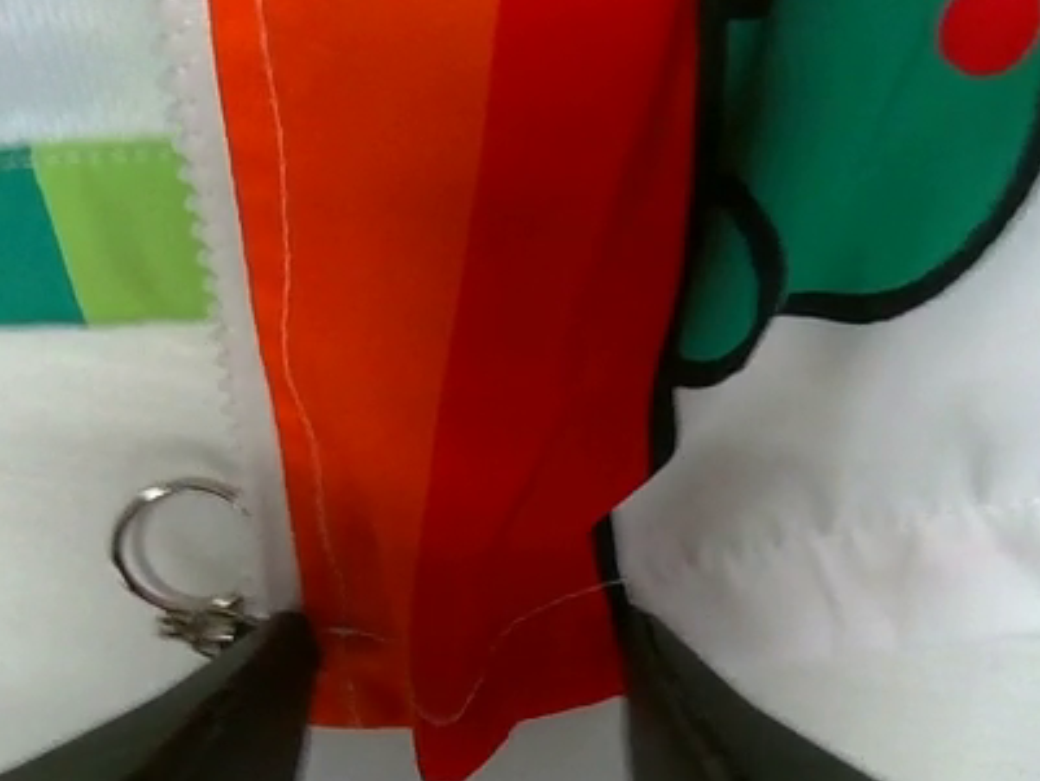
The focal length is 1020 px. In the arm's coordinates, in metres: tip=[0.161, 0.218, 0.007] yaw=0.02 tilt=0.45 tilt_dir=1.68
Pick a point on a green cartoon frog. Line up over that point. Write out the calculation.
Green cartoon frog: at (909, 24)
Going straight down, the gripper lands at: (465, 639)
Gap right in the image ≈ 0.049 m
Gap up in the image ≈ 0.082 m
Image right, in the arm's axes = (cos(yaw), sin(yaw)) = (cos(0.02), sin(0.02)) = (1.000, 0.020)
Image up, in the arm's axes = (-sin(yaw), cos(yaw)) = (-0.020, 1.000)
Move = gap right * image right + gap up * image up = 0.049 * (1.000, 0.020) + 0.082 * (-0.020, 1.000) = (0.047, 0.083) m
Goal = tip + move = (0.161, 0.218) + (0.047, 0.083) = (0.208, 0.301) m
Distance to move = sqrt(0.047^2 + 0.083^2) = 0.095 m
Lined up to begin with (within 0.02 m)? 0.095 >= 0.02, so no
